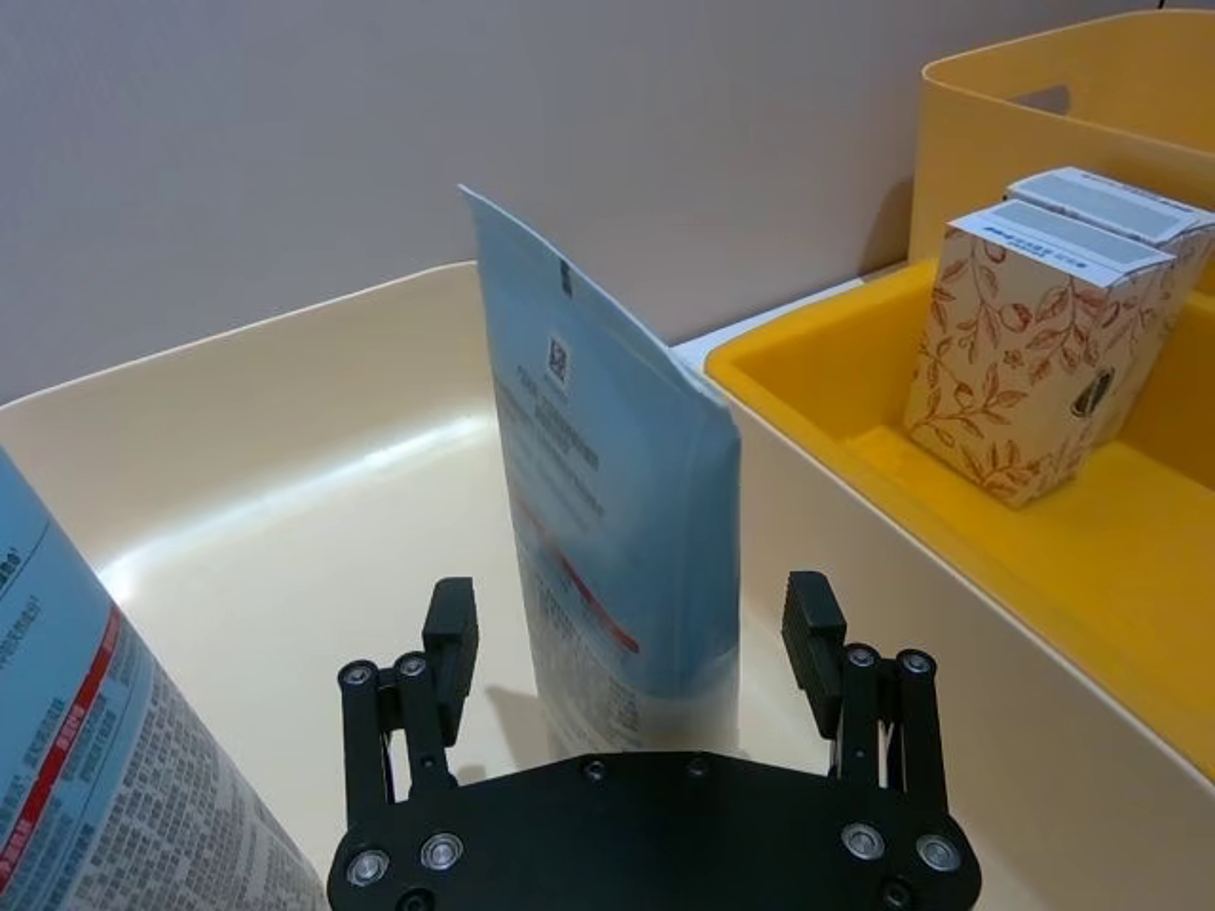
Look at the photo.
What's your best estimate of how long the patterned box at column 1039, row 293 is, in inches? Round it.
Estimated 4 inches.
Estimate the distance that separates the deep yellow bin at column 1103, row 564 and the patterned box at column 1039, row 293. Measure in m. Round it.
They're about 0.10 metres apart.
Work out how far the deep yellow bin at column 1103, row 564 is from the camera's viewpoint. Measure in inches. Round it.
It's roughly 11 inches from the lens.
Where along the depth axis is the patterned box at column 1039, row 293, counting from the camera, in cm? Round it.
Depth: 25 centimetres.
